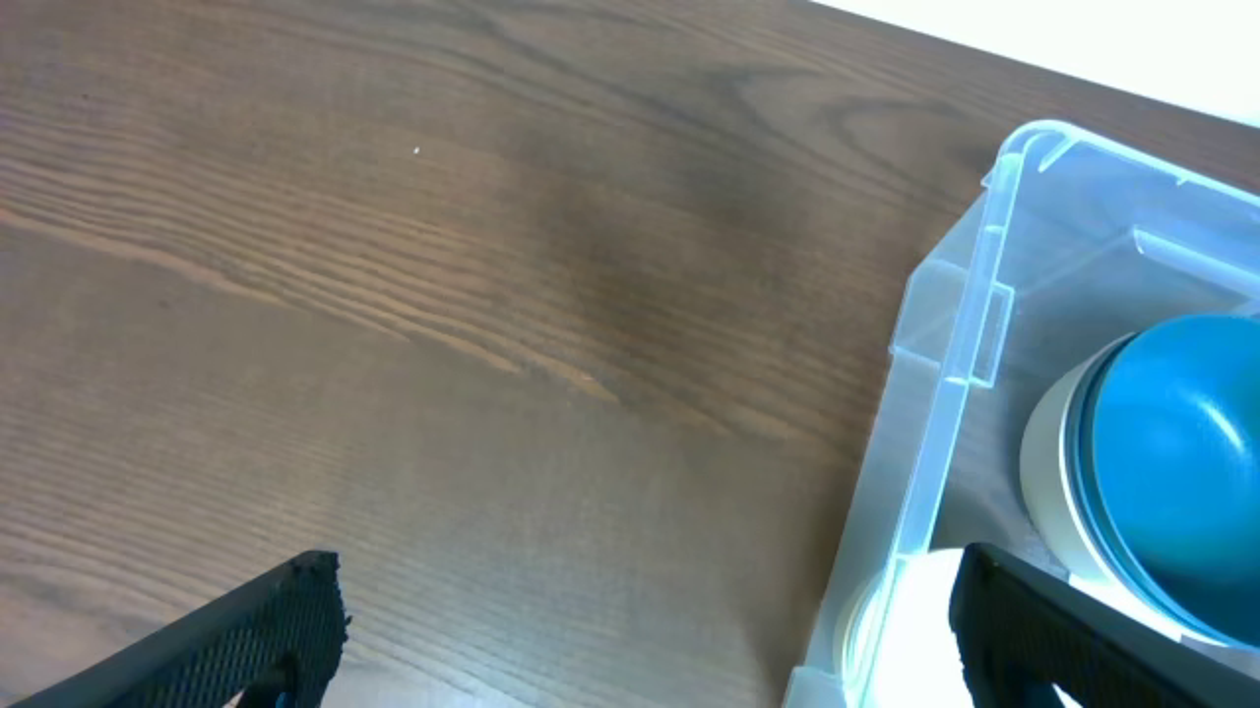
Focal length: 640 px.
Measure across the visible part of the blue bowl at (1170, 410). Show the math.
Physical size ≈ 14.8 cm
Edge pixels: (1167, 323), (1167, 612)
Size in the image = 612 - 323 = 289 px
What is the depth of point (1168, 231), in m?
0.332
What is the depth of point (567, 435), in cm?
39.0
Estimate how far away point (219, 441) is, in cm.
37.2
